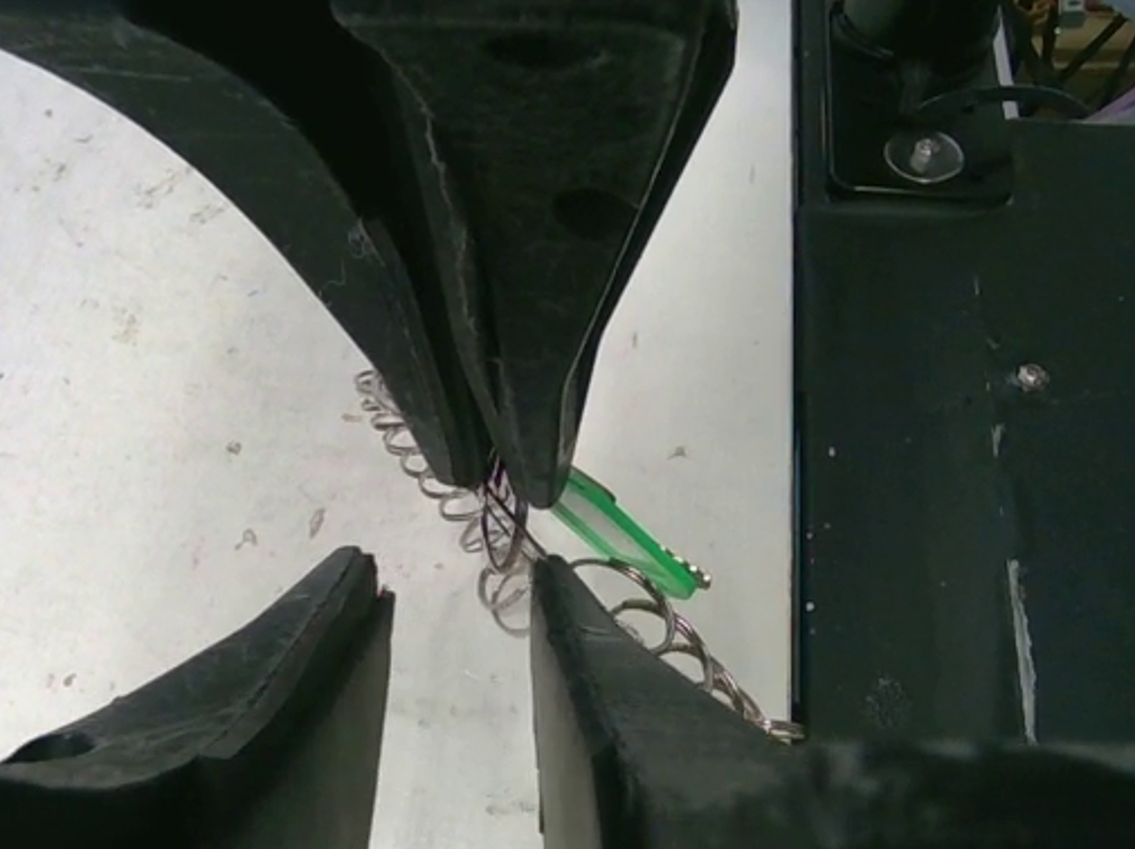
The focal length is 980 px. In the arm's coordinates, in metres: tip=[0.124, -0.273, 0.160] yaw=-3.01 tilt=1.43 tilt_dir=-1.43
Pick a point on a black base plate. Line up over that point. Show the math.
Black base plate: at (999, 463)
Spot straight below the gripper: (504, 786)
Error right in the image ≈ 0.164 m
Error up in the image ≈ 0.101 m
Image right, in the arm's axes = (cos(yaw), sin(yaw)) = (cos(-3.01), sin(-3.01)) = (-0.991, -0.131)
Image up, in the arm's axes = (-sin(yaw), cos(yaw)) = (0.131, -0.991)
Move = error right × image right + error up × image up = 0.164 × (-0.991, -0.131) + 0.101 × (0.131, -0.991) = (-0.149, -0.122) m
New position = tip + move = (0.124, -0.273) + (-0.149, -0.122) = (-0.025, -0.395) m
Length of the move = √((-0.149)² + (-0.122)²) = 0.193 m
Lined up before moving (within 0.02 m)? 0.193 ≥ 0.02, so no
